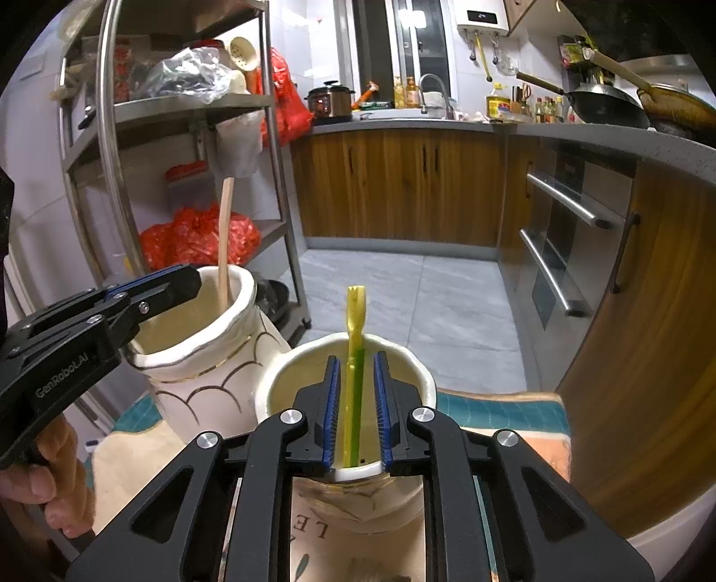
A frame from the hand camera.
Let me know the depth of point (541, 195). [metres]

0.724 metres

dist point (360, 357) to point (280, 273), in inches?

59.3 inches

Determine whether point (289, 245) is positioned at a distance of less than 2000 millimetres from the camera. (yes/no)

yes

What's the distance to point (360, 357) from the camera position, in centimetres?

13.4 centimetres

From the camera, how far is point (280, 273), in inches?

61.5 inches

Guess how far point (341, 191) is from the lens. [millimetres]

1521 millimetres

